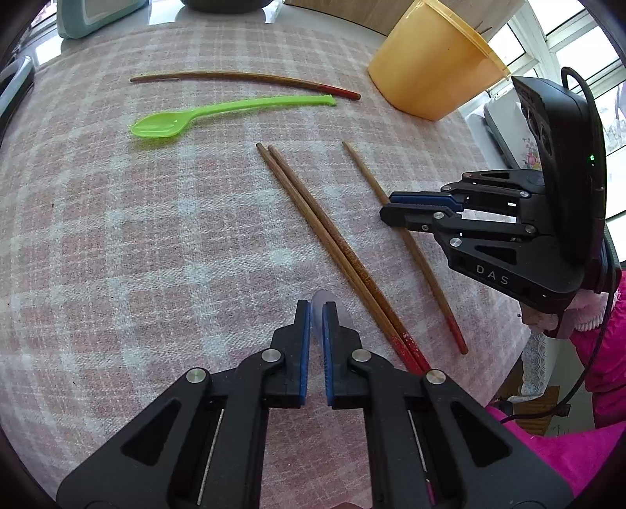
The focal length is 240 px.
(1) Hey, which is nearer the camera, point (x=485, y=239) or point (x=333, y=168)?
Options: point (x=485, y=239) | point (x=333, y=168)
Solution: point (x=485, y=239)
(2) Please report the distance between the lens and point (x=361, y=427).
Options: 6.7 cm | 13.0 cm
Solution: 13.0 cm
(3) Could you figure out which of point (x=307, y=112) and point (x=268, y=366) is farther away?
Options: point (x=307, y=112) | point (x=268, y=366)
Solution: point (x=307, y=112)
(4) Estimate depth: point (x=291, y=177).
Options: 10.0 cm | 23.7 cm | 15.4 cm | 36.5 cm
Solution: 15.4 cm
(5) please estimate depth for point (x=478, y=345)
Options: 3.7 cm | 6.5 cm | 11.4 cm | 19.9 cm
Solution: 19.9 cm
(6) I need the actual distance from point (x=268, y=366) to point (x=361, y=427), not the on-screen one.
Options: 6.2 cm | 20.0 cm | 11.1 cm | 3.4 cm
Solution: 11.1 cm
